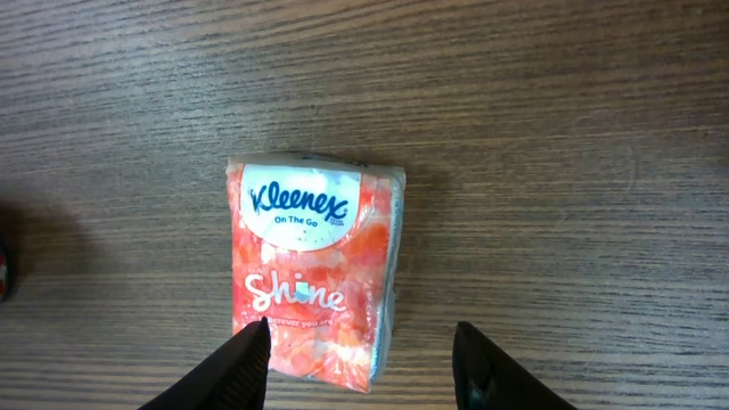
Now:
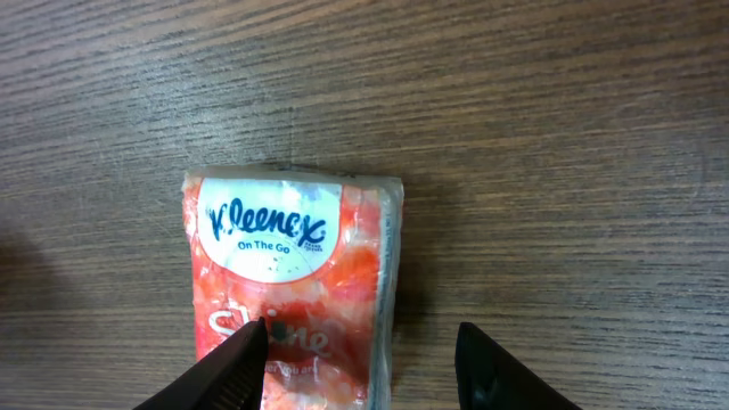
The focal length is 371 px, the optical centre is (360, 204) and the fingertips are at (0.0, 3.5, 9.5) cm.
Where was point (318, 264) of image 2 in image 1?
[340, 236]
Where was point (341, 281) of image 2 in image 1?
[358, 251]
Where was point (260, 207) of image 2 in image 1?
[294, 189]
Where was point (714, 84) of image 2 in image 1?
[647, 105]
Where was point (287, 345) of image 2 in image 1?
[308, 303]
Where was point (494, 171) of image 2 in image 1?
[479, 165]
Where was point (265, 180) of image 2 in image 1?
[299, 167]
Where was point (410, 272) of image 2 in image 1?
[407, 244]
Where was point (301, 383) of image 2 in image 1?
[319, 332]
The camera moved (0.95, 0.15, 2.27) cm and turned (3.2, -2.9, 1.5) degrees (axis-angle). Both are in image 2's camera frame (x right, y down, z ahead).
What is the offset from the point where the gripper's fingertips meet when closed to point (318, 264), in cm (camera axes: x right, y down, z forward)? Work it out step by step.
In image 1: (340, 236)
Lens distortion: small
Corrected for the turn = (340, 236) rotated by (-3.2, 2.9, -1.5) degrees = (360, 257)
Parallax in x = 360 - 318 = 42 px
Pixels from centre = 360 - 360 = 0 px
Depth = (focal length × move right - pixels from centre × move ahead) / parallax = (371 × 0.95 - 0 × 2.27) / 42 = (352.45 - 0) / 42 = 352.45 / 42 = 8.4 cm
Right of the camera = (x - centre x) × depth / focal length = (318 - 360) × 8.4 / 371 = -1.0 cm
Down from the camera = (y - centre y) × depth / focal length = (264 - 204) × 8.4 / 371 = 1.4 cm
Offset = (right, down, depth) - fingertips = (-1.0, 1.4, 8.4) - (0.0, 3.5, 9.5) = (-1.0, -2.1, -1.1) cm
Between the fingers? no
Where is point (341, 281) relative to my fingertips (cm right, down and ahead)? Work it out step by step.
In image 1: (358, 251)
Lens distortion: small
Corrected for the turn = (358, 251) rotated by (-3.2, 2.9, -1.5) degrees = (378, 272)
Parallax in x = 378 - 341 = 37 px
Pixels from centre = 378 - 360 = 18 px
Depth = (focal length × move right - pixels from centre × move ahead) / parallax = (371 × 0.95 - 18 × 2.27) / 37 = (352.45 - 40.86) / 37 = 311.59 / 37 = 8.4 cm
Right of the camera = (x - centre x) × depth / focal length = (341 - 360) × 8.4 / 371 = -0.4 cm
Down from the camera = (y - centre y) × depth / focal length = (281 - 204) × 8.4 / 371 = 1.7 cm
Offset = (right, down, depth) - fingertips = (-0.4, 1.7, 8.4) - (0.0, 3.5, 9.5) = (-0.4, -1.8, -1.1) cm
Between the fingers? no
